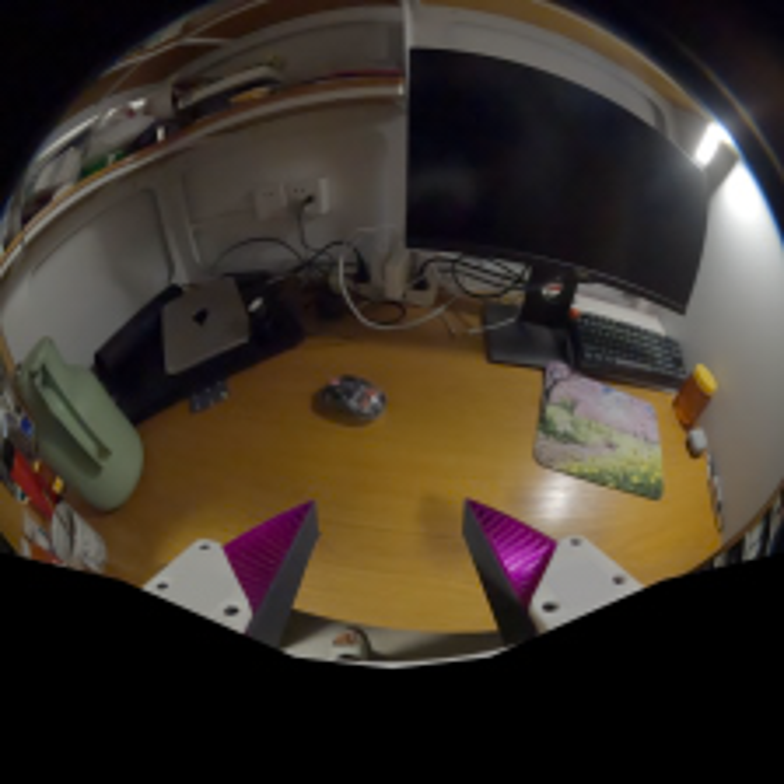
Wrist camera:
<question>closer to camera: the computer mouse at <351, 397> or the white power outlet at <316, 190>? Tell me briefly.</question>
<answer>Closer: the computer mouse</answer>
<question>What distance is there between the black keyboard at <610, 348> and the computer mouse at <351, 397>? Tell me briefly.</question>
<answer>Roughly 47.7 cm in a straight line.</answer>
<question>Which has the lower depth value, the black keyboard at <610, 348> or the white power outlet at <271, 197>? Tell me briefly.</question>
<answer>The black keyboard is nearer the lens.</answer>
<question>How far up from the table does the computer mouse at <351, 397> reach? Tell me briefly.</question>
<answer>I'd say 3.3 cm.</answer>
